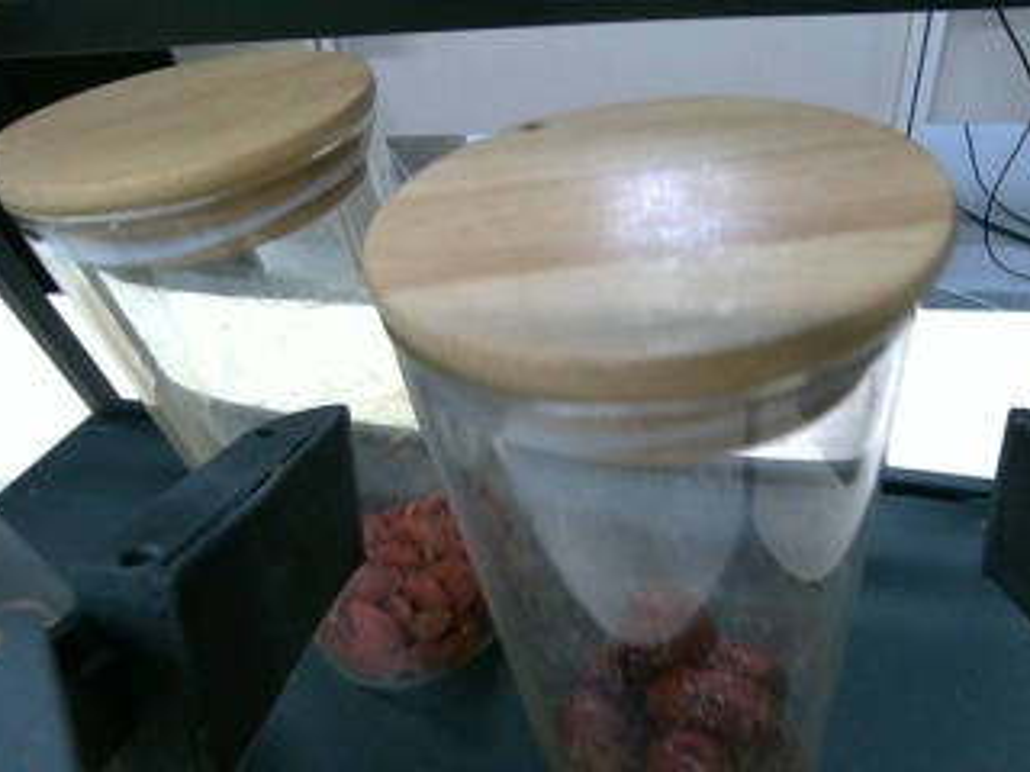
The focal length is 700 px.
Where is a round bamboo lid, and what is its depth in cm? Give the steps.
Position in the image: (658, 249)
Endpoints: (369, 268), (950, 232)
Size in pixels = √((950 - 369)² + (268 - 232)²) = 582 px
True size ≈ 6.0 cm
Depth = focal length · true size / size in pixels = 700 · 6.0 / 582 = 7.2 cm
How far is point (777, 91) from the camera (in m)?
1.380
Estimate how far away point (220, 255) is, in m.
0.116
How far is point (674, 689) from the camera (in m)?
0.099
